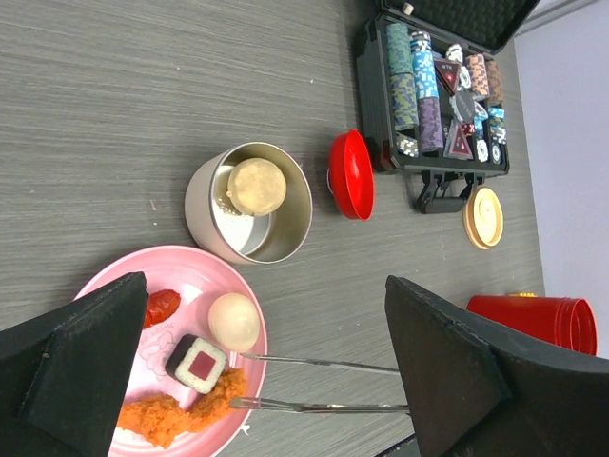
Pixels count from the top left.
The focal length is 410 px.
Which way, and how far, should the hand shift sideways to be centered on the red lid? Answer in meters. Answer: 0.089 m to the right
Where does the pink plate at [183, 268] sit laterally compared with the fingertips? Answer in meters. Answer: 0.079 m to the left
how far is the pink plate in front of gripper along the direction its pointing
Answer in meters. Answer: 0.137 m
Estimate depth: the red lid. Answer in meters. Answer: 0.465 m
